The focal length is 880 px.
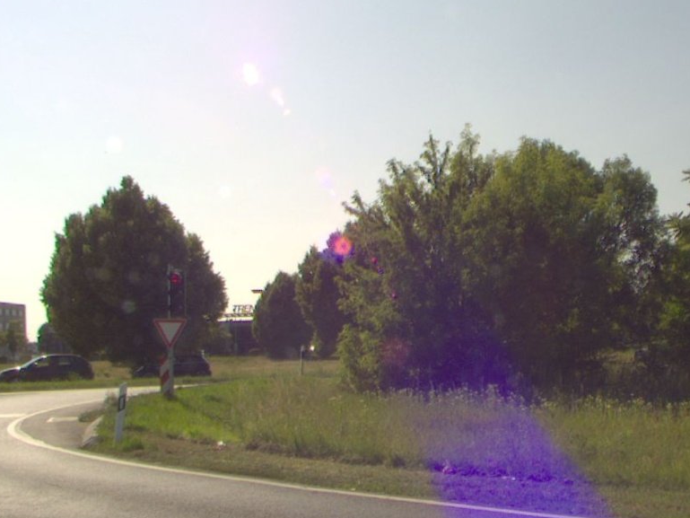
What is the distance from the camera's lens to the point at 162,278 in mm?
47482

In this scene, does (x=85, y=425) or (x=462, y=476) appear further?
(x=85, y=425)

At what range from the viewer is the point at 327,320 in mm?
53270

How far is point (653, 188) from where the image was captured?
99.7ft

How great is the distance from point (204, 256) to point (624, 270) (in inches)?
1046

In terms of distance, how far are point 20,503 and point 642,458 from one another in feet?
24.5

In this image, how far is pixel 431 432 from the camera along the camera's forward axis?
14.2m

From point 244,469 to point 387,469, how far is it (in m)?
1.84

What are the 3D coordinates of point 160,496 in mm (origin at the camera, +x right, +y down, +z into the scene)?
(-1954, 2424, 9376)

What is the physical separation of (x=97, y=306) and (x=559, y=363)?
30.7 m

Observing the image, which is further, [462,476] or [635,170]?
[635,170]

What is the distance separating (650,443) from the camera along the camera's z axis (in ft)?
40.0

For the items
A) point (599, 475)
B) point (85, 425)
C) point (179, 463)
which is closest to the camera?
point (599, 475)

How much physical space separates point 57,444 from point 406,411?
20.1 feet

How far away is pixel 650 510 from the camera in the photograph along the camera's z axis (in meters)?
8.25

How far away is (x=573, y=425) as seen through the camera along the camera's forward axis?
14.1 metres

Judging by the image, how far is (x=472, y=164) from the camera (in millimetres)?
25880

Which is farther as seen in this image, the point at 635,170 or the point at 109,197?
the point at 109,197

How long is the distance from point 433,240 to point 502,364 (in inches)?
173

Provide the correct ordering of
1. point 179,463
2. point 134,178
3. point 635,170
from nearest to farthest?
point 179,463
point 635,170
point 134,178

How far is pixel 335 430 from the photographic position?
1537 centimetres

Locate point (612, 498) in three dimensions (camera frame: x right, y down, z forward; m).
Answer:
(2.81, 2.41, 8.88)

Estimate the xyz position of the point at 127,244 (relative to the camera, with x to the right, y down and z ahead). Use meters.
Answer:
(-11.27, -0.63, 47.59)
